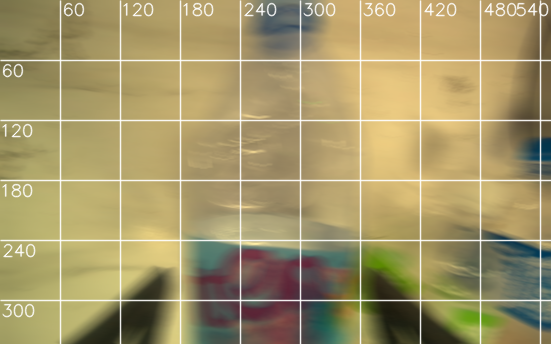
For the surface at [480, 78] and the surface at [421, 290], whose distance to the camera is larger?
The surface at [480, 78]
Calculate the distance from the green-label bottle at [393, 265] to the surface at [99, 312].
0.181 meters
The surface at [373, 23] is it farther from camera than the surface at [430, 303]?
Yes
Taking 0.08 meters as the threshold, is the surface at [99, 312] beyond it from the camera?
Yes
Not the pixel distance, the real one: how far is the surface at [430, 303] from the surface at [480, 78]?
0.159 meters
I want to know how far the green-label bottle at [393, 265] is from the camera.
0.121 meters
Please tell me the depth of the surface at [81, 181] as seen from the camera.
0.104 meters
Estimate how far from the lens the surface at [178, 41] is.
0.104 meters
